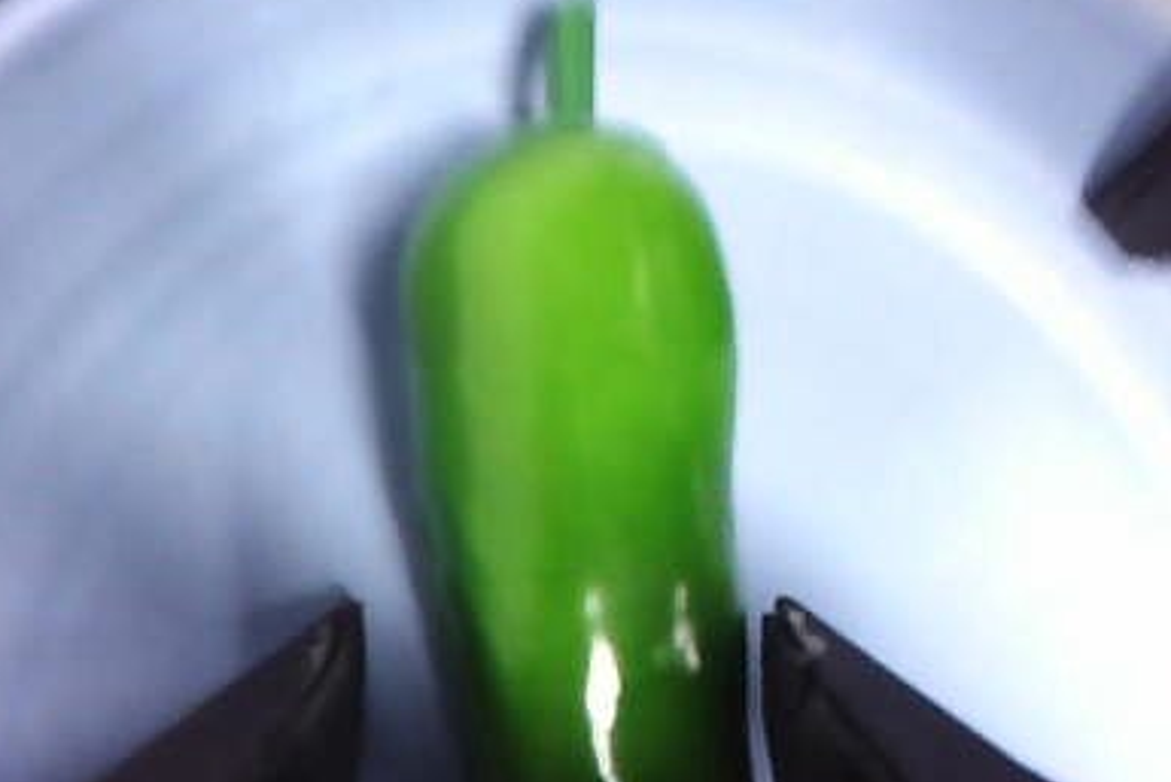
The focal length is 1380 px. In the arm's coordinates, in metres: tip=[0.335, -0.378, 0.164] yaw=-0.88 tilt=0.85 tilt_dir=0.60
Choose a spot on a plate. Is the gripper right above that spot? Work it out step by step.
Plate: pixel (1032, 494)
Where the gripper would land: (566, 649)
Error right in the image: about 0.063 m
Error up in the image: about 0.031 m
Image right, in the arm's axes = (cos(yaw), sin(yaw)) = (cos(-0.88), sin(-0.88)) = (0.637, -0.771)
Image up, in the arm's axes = (-sin(yaw), cos(yaw)) = (0.771, 0.637)
Move = error right * image right + error up * image up = 0.063 * (0.637, -0.771) + 0.031 * (0.771, 0.637) = (0.064, -0.029) m
Target = tip + move = (0.335, -0.378) + (0.064, -0.029) = (0.399, -0.407) m
Length of the move = sqrt(0.064^2 + (-0.029)^2) = 0.070 m
Lined up (within 0.02 m)? 0.070 >= 0.02, so no
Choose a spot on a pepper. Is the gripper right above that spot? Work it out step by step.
Pepper: pixel (576, 430)
Where the gripper would land: (566, 649)
Error right in the image: about -0.001 m
Error up in the image: about 0.015 m
Image right, in the arm's axes = (cos(yaw), sin(yaw)) = (cos(-0.88), sin(-0.88)) = (0.637, -0.771)
Image up, in the arm's axes = (-sin(yaw), cos(yaw)) = (0.771, 0.637)
Move = error right * image right + error up * image up = -0.001 * (0.637, -0.771) + 0.015 * (0.771, 0.637) = (0.011, 0.010) m
Target = tip + move = (0.335, -0.378) + (0.011, 0.010) = (0.346, -0.368) m
Length of the move = sqrt(0.011^2 + 0.010^2) = 0.015 m
Lined up (within 0.02 m)? 0.015 < 0.02, so yes
